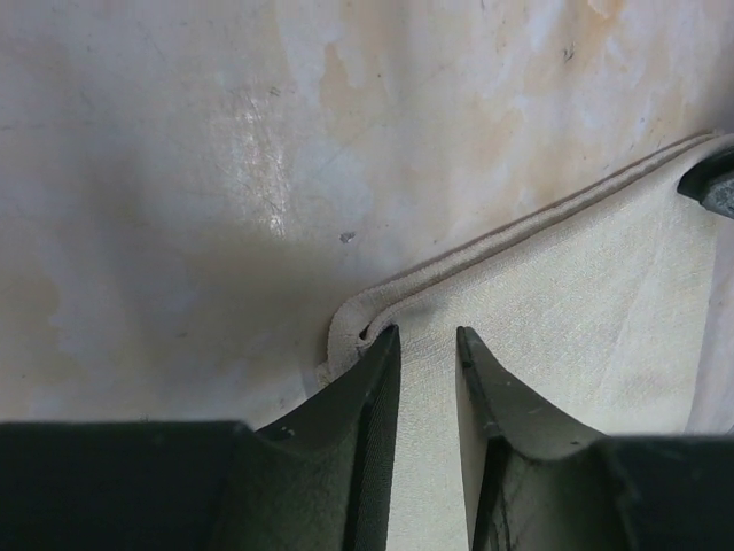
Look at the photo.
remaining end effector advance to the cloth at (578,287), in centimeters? roughly 5.6 cm
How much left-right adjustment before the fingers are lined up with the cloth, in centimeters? right: 6.7 cm
